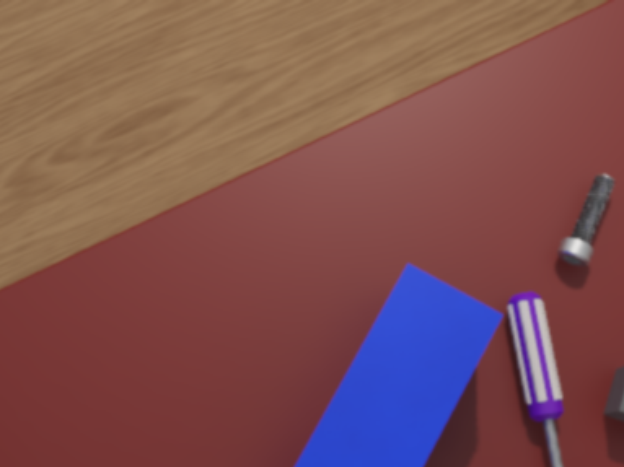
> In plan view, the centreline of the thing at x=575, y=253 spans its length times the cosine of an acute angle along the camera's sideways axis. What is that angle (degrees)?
66 degrees
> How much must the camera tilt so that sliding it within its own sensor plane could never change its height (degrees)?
15 degrees
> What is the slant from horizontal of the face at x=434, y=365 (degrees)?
0 degrees
